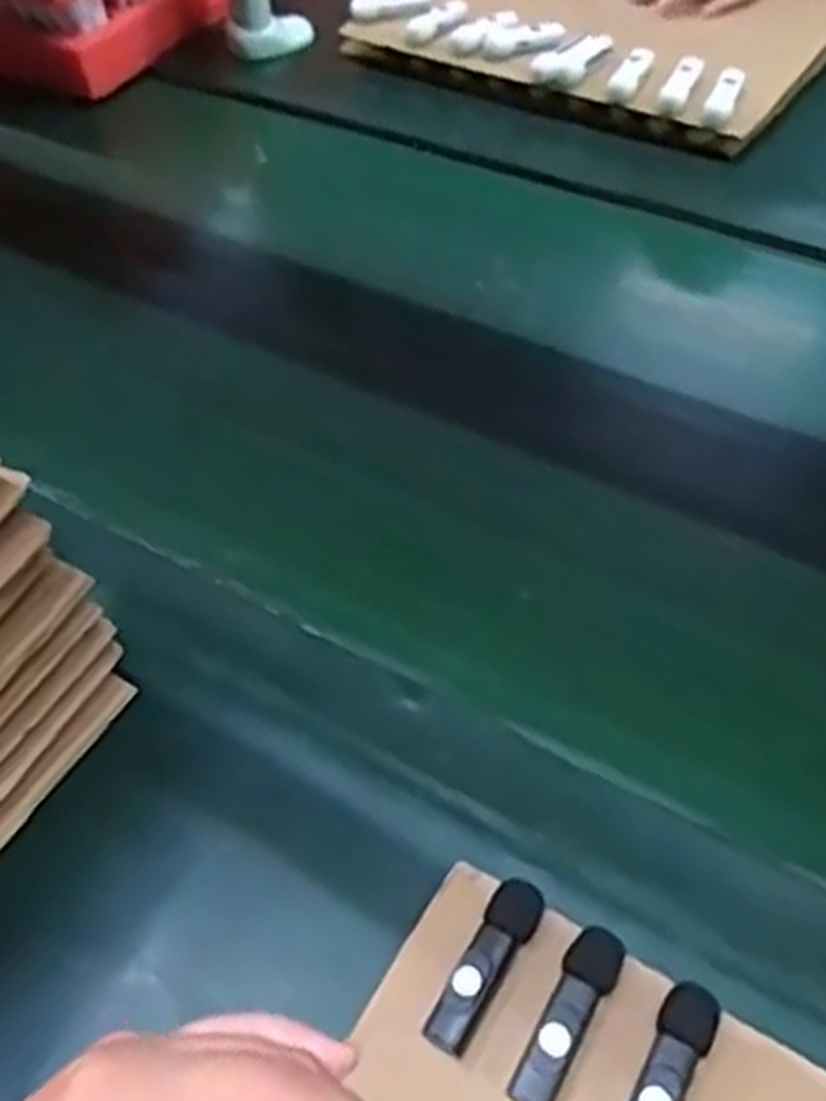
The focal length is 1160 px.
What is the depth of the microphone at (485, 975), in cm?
42.8
